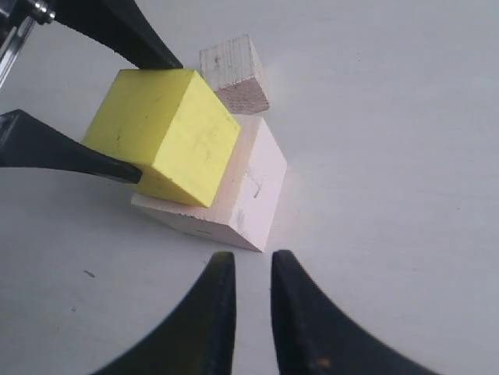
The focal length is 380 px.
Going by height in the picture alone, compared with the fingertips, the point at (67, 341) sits lower.
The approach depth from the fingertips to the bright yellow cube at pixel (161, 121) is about 101 millimeters.
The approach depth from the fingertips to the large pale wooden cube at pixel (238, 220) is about 129 millimeters.
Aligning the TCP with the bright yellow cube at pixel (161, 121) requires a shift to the left.
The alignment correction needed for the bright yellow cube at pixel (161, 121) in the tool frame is 46 millimeters left and 28 millimeters up.
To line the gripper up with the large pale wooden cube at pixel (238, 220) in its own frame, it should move 7 millimeters left and 46 millimeters down.
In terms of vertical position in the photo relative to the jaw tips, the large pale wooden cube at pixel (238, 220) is further up.
